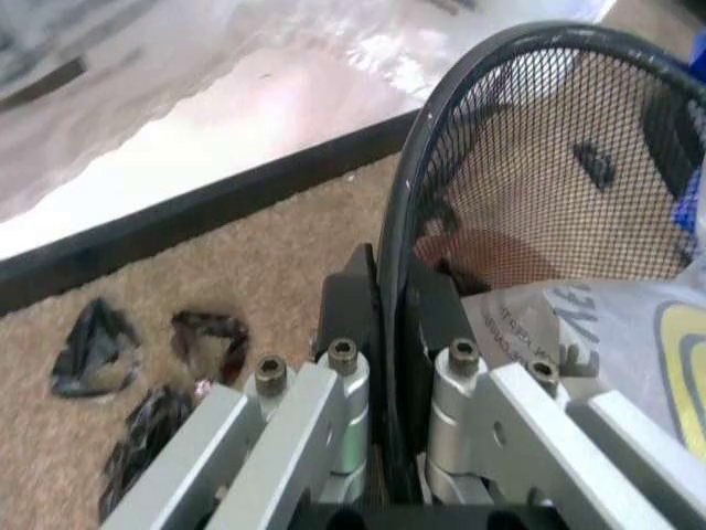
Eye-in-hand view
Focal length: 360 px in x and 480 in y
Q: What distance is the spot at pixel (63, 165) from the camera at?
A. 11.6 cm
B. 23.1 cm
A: A
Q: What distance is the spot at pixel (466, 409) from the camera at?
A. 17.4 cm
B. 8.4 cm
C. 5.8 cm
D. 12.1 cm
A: B
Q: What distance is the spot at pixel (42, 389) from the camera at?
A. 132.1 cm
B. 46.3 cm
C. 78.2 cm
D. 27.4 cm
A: D
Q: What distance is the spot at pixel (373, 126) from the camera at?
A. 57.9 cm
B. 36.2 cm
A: B
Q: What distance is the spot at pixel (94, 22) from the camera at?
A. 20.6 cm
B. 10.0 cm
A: B
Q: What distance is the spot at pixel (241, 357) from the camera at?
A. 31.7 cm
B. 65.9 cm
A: A
